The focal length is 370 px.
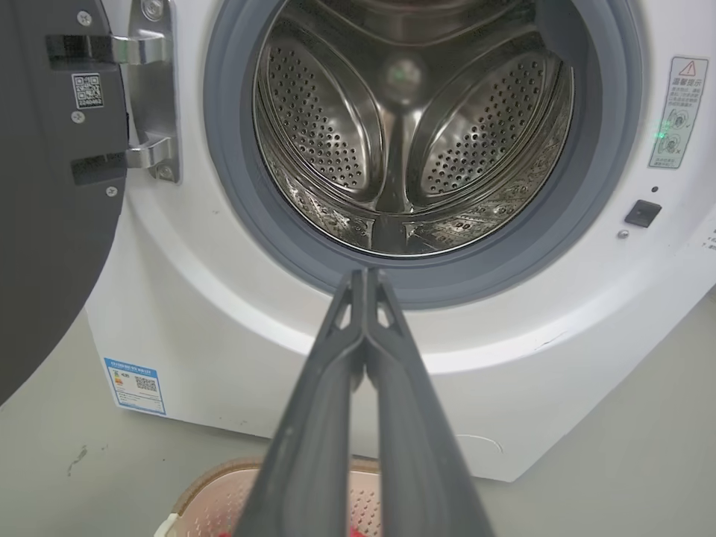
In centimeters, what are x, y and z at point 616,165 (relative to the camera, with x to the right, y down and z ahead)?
(20.8, -8.3, 28.0)

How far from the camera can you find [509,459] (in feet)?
1.698

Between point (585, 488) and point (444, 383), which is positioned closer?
point (444, 383)

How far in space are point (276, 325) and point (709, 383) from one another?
110.5cm

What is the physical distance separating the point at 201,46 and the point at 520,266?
0.329 m

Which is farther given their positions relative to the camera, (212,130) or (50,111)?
(212,130)

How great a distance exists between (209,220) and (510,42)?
0.559m

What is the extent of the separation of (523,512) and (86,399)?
69.0 cm

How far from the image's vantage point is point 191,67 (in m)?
0.277

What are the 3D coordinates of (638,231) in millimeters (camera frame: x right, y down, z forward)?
(252, -33, 312)

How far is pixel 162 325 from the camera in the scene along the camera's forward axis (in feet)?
1.368

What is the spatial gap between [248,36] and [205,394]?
42.3 centimetres

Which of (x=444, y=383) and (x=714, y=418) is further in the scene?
(x=714, y=418)

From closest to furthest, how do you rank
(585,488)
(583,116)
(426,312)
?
(583,116)
(426,312)
(585,488)

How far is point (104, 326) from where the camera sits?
1.410 feet

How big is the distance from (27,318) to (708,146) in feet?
1.740

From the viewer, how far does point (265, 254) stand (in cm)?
37.3

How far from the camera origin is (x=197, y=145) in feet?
1.028

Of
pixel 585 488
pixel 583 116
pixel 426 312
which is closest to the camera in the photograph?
pixel 583 116

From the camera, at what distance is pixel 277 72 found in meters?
0.639

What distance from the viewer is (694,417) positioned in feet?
2.509

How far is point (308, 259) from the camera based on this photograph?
0.372m

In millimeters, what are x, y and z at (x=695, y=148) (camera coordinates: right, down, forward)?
(266, -95, 266)
